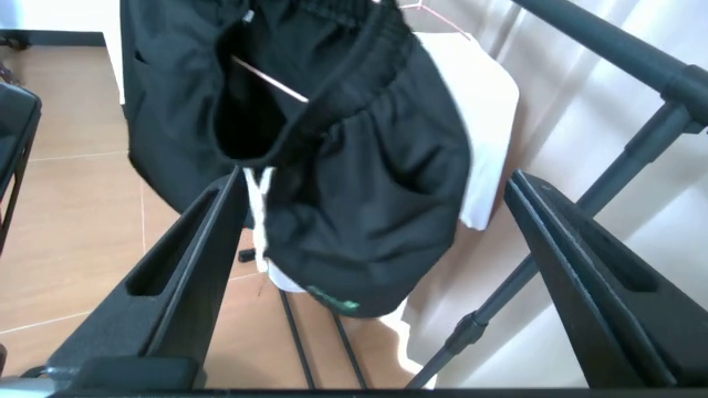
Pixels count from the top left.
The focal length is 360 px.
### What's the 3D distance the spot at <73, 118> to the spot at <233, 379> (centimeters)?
149.2 centimeters

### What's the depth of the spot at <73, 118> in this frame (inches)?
68.5 inches

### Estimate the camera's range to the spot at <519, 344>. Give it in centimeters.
75.1 centimeters

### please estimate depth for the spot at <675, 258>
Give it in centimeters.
48.9 centimeters

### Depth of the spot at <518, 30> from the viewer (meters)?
0.629 meters

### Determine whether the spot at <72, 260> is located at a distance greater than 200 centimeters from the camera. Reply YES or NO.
NO

